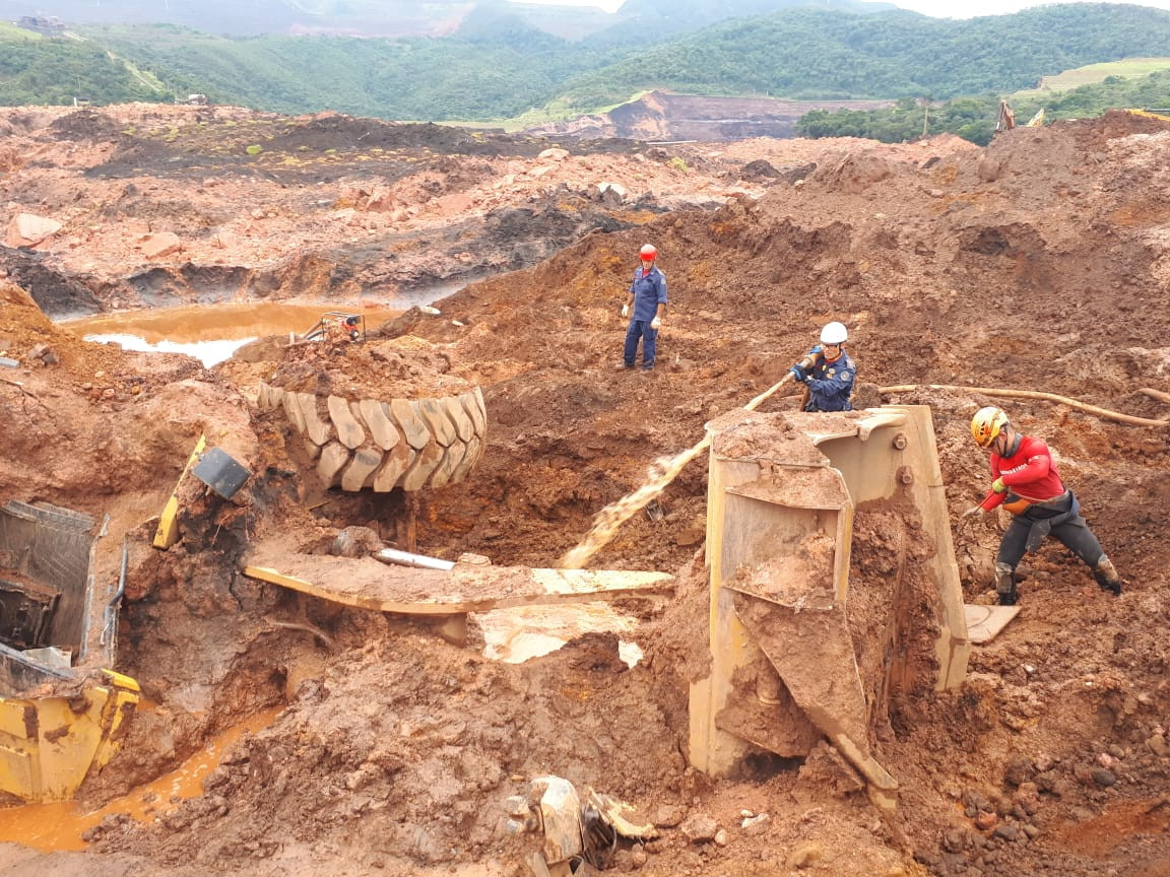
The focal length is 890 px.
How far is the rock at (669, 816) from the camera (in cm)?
348.6
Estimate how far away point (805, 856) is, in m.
3.08
